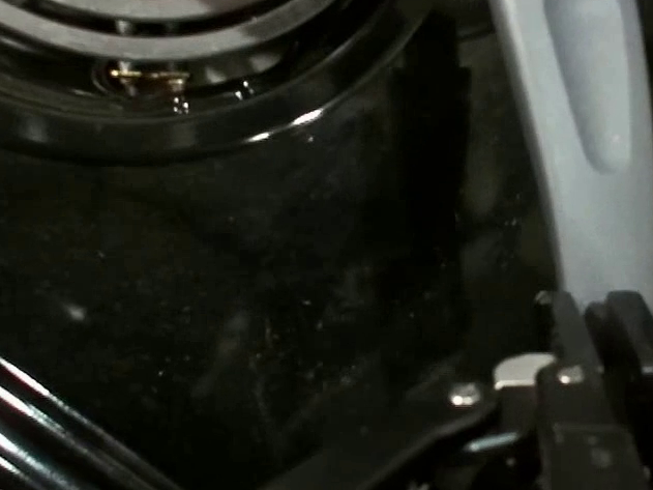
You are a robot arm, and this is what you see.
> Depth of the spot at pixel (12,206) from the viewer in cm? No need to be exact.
The spot at pixel (12,206) lies at roughly 26 centimeters from the camera.
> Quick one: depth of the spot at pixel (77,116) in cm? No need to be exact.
The depth of the spot at pixel (77,116) is 26 centimeters.
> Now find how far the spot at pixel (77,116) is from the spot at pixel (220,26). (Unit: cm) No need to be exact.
distance from the spot at pixel (220,26) to the spot at pixel (77,116) is roughly 5 centimeters
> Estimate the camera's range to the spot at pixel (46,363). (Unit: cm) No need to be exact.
The camera sees the spot at pixel (46,363) at a depth of 26 centimeters.
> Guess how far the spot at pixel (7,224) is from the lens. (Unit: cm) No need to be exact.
The distance from the camera to the spot at pixel (7,224) comes out to 26 centimeters.
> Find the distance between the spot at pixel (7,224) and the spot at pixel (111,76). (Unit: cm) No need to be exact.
In the real scene, the spot at pixel (7,224) and the spot at pixel (111,76) are separated by 6 centimeters, point to point.
